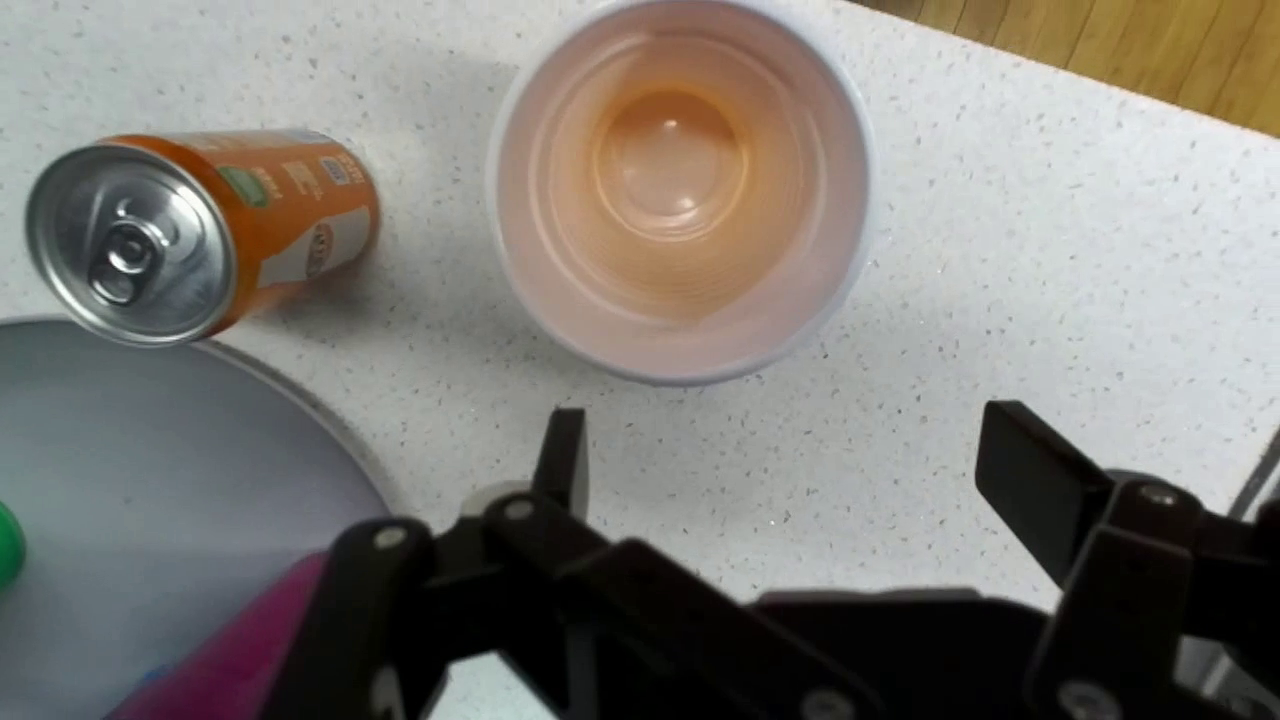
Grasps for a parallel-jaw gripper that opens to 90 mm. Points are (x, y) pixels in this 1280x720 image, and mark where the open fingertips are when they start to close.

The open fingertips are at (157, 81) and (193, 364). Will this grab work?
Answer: Yes

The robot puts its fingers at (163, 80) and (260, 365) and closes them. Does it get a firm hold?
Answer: Yes

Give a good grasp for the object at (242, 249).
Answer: [[146, 99], [249, 355]]

